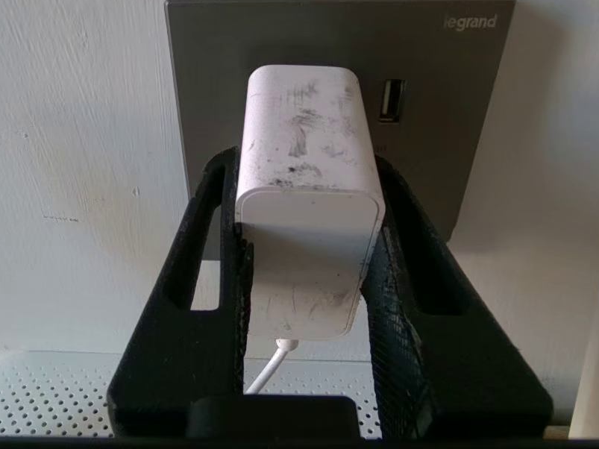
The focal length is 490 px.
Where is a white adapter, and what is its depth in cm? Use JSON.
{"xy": [310, 203], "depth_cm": 9.8}
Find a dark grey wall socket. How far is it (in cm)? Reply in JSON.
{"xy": [420, 43], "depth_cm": 12.8}
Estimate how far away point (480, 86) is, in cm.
13.3
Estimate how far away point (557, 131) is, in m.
0.145
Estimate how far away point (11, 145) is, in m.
0.162
